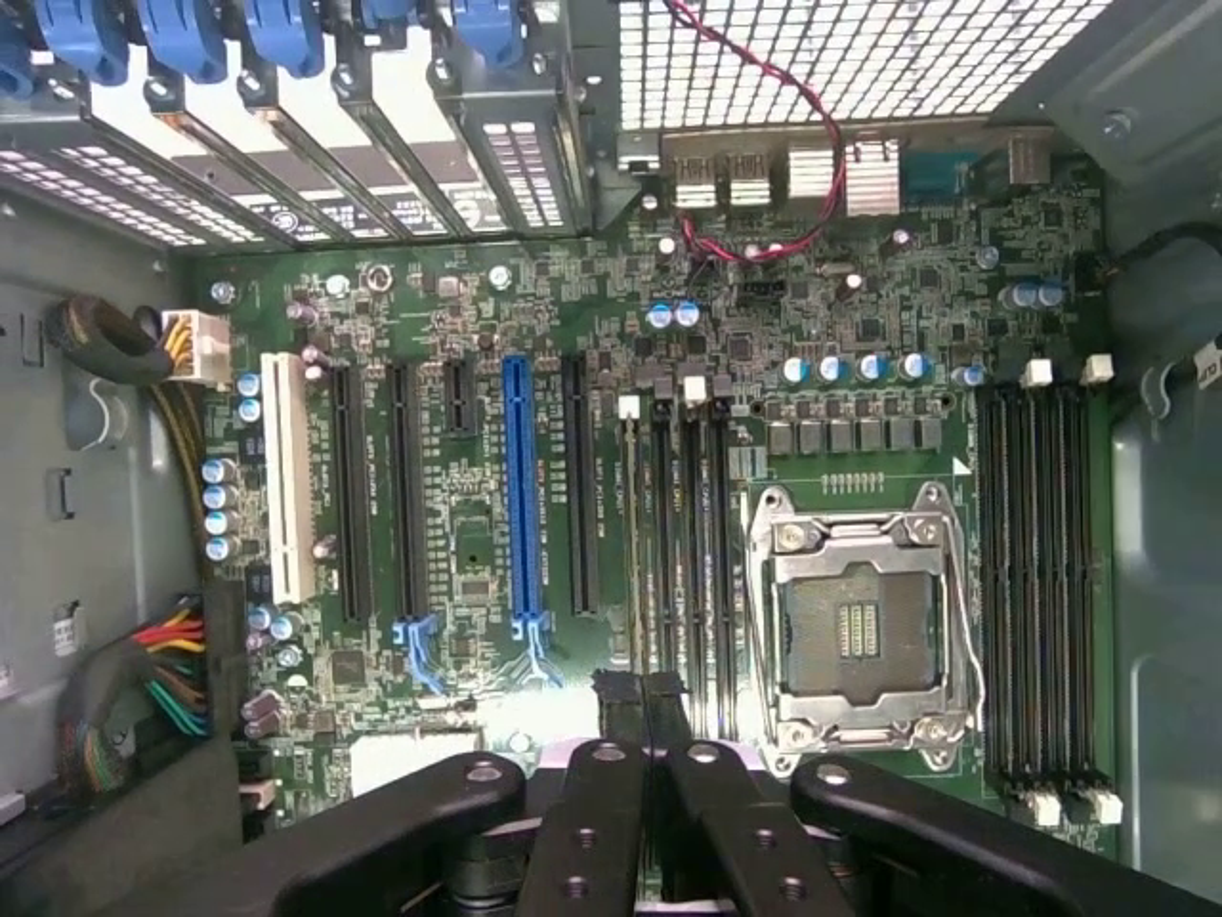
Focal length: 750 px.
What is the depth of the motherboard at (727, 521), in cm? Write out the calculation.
True size ≈ 31.6 cm
Opposite edges: (209, 543), (1106, 506)
Apparent size = √((1106 - 209)² + (543 - 506)²) = 898 px
Distance from the camera = focal length × true size / apparent size = 750 × 31.6 / 898 = 26.4 cm
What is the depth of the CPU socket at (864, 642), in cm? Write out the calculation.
True size ≈ 8.3 cm
Opposite edges: (860, 513), (869, 748)
Apparent size = √((869 - 860)² + (748 - 513)²) = 235 px
Distance from the camera = focal length × true size / apparent size = 750 × 8.3 / 235 = 26.5 cm
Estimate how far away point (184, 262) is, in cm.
26.7
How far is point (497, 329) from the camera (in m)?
0.268
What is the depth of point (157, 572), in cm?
25.1
